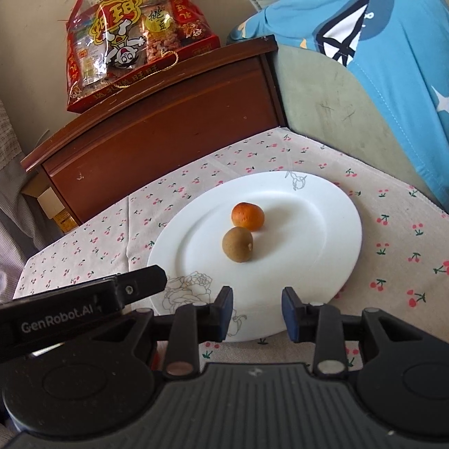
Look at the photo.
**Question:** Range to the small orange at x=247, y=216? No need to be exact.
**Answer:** Roughly 23 centimeters.

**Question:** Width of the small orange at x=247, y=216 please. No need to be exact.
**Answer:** Roughly 3 centimeters.

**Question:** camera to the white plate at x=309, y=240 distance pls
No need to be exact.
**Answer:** Roughly 22 centimeters.

